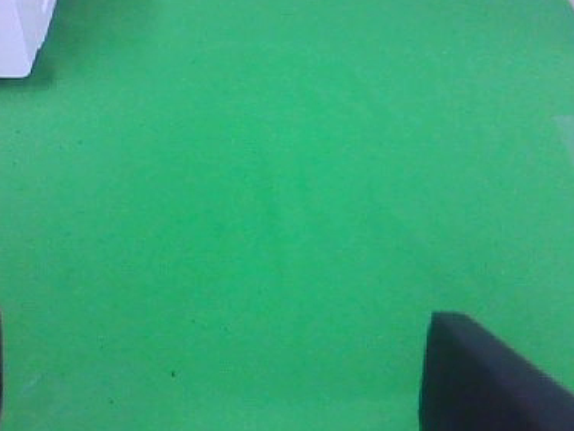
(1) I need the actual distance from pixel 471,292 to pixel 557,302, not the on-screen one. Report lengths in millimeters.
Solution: roughly 45 millimetres
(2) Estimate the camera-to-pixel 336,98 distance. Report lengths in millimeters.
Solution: roughly 530 millimetres
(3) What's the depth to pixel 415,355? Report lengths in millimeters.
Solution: roughly 407 millimetres
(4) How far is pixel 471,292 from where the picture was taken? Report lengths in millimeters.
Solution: roughly 434 millimetres
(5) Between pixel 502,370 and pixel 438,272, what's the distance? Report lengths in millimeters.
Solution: roughly 342 millimetres
